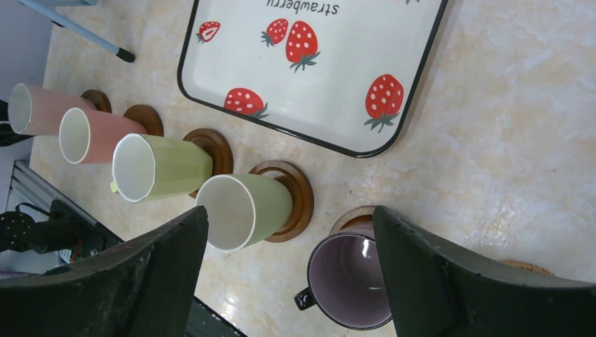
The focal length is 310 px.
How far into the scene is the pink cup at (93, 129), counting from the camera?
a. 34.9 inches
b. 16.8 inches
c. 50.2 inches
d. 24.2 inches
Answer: b.
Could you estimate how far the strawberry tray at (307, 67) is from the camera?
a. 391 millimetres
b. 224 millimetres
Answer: a.
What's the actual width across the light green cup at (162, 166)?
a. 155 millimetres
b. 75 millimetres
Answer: b.
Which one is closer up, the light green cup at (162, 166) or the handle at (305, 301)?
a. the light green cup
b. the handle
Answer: b.
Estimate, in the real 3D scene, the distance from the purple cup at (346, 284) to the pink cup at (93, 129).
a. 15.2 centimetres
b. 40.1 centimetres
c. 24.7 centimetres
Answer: b.
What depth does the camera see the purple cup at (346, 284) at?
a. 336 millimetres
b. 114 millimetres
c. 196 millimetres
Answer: a.
